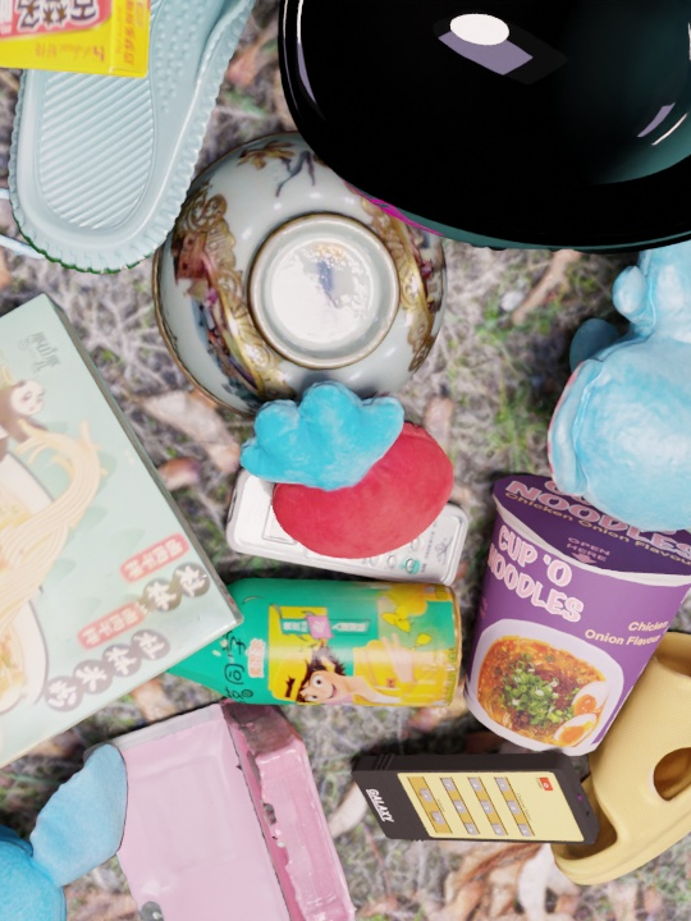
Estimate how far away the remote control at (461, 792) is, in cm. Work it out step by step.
Opposite edges: (361, 791), (587, 797)
Actual span parallel to the image plane ≈ 12.7 cm
Span in pixels = √((587 - 361)² + (797 - 791)²) = 226 px
Focal length ≈ 1170 px
Distance = focal length · actual span / span in pixels = 1170 · 12.7 / 226 = 65.7 cm
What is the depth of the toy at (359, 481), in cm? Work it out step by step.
Opposite edges: (240, 465), (452, 465)
Actual span parallel to the image plane ≈ 10.7 cm
Span in pixels = 452 - 240 = 212 px
Distance = focal length · actual span / span in pixels = 1170 · 10.7 / 212 = 59.1 cm
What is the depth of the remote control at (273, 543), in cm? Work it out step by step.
Opposite edges: (228, 512), (463, 549)
Actual span parallel to the image plane ≈ 13.3 cm
Span in pixels = √((463 - 228)² + (549 - 512)²) = 238 px
Distance = focal length · actual span / span in pixels = 1170 · 13.3 / 238 = 65.4 cm
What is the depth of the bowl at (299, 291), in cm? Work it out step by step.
Opposite edges: (152, 273), (446, 273)
Actual span parallel to the image plane ≈ 14.8 cm
Span in pixels = 446 - 152 = 294 px
Distance = focal length · actual span / span in pixels = 1170 · 14.8 / 294 = 58.9 cm
